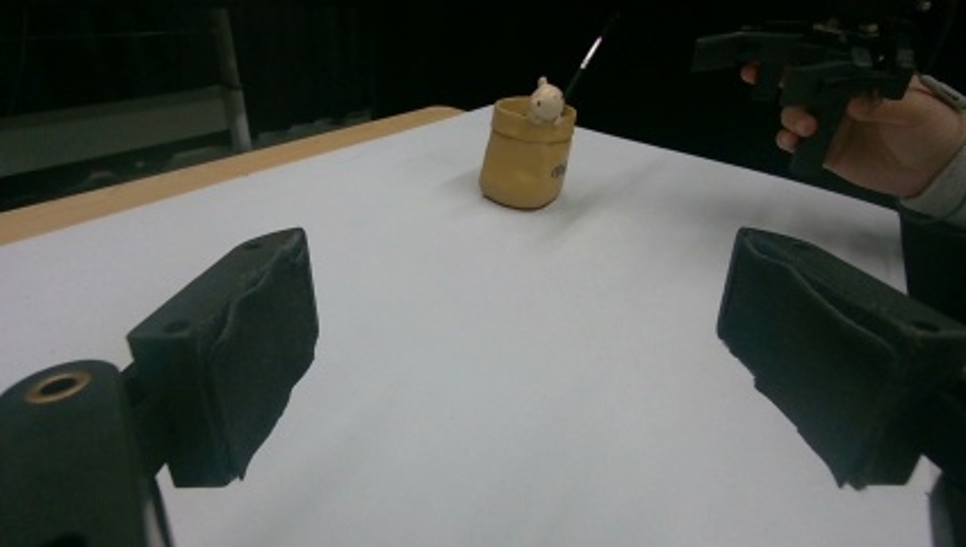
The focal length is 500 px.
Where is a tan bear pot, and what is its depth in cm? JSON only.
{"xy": [527, 147], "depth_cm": 40.7}
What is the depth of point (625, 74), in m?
0.953
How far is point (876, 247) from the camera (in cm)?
43.6
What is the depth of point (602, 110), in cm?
100.8
